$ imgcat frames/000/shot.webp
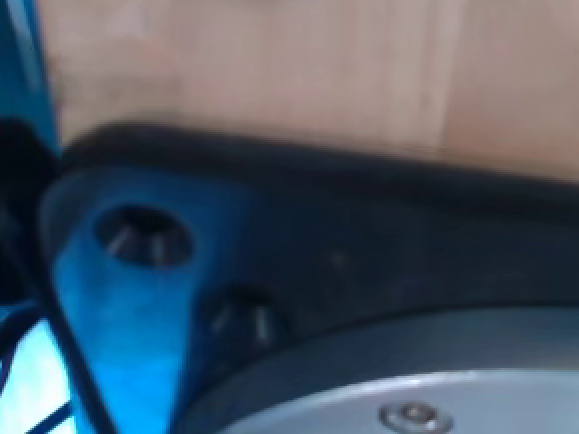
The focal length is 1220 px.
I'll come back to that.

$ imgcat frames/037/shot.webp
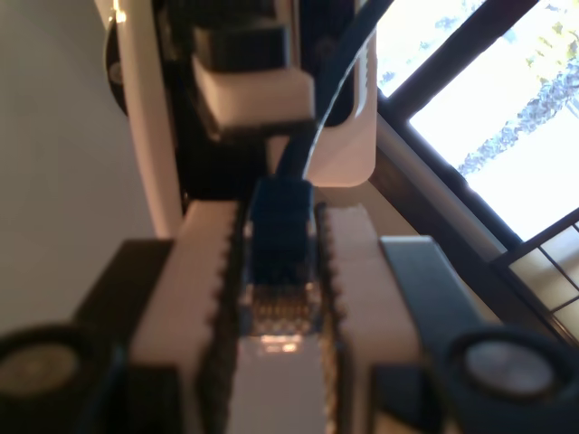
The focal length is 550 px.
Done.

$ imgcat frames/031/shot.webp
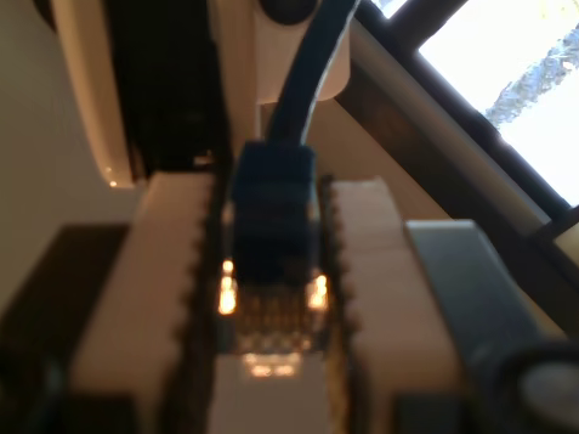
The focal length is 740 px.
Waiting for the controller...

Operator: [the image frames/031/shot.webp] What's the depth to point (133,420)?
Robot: The range from the camera to point (133,420) is 7.4 cm.
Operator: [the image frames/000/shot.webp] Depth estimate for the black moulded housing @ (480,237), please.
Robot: From where the picture was taken, the black moulded housing @ (480,237) is about 13.2 cm away.
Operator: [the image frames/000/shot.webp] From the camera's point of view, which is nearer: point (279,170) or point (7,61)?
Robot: Of point (279,170) and point (7,61), the camera is closer to point (279,170).
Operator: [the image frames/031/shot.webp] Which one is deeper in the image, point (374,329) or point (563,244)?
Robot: Between point (563,244) and point (374,329), the more distant from the lens is point (563,244).
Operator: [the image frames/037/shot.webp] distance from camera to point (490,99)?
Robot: The distance between the camera and point (490,99) comes out to 244.0 cm.
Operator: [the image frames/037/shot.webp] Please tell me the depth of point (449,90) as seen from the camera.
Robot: Point (449,90) appears at a camera distance of 231.6 cm.
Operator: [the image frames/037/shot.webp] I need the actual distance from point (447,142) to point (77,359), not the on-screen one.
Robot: Straight-line distance, point (447,142) to point (77,359): 245.1 cm.
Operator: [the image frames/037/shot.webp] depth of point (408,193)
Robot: From where the picture was taken, point (408,193) is about 211.9 cm away.
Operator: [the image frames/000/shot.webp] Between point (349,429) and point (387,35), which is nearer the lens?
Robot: Of point (387,35) and point (349,429), the lower depth value goes to point (387,35).
